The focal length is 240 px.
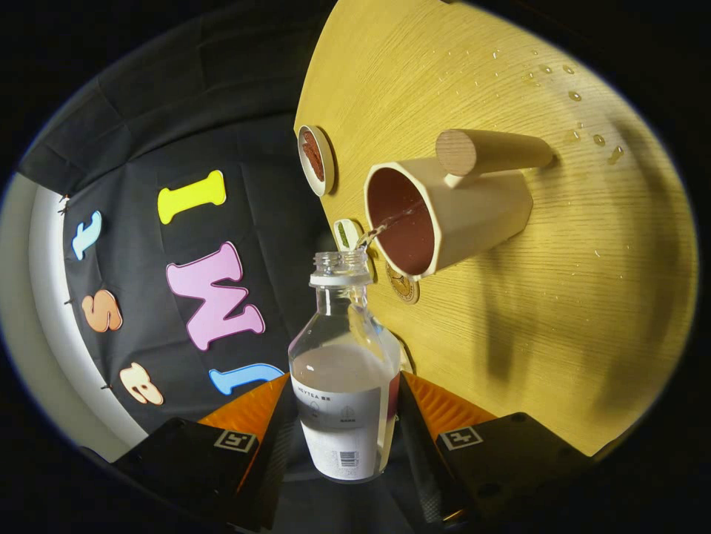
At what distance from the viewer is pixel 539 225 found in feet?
0.469

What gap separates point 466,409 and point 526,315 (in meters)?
0.145

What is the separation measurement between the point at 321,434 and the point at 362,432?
0.023 metres

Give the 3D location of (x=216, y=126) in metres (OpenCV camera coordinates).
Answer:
(-0.590, -0.704, 0.746)

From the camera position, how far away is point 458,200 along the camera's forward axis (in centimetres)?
10.8

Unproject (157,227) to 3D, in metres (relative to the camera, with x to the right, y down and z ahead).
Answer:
(-0.732, -0.180, 0.669)

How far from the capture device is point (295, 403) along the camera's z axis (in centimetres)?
11.7

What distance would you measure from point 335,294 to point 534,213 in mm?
160

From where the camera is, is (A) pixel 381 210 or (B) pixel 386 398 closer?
(B) pixel 386 398

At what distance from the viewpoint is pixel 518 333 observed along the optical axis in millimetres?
196

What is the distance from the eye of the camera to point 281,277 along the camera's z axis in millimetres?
755

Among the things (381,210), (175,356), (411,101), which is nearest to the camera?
(381,210)

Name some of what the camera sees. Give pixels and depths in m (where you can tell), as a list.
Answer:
- cup (440, 211): 0.105 m
- round wood handle (488, 152): 0.073 m
- bottle (344, 386): 0.100 m
- round coaster (316, 159)
- thin stream (388, 224): 0.174 m

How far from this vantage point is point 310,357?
0.359 feet

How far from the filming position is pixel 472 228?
0.377 ft

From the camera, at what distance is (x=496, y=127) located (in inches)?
5.35

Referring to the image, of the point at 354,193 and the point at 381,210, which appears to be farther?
the point at 354,193

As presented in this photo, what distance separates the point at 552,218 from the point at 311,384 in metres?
0.197
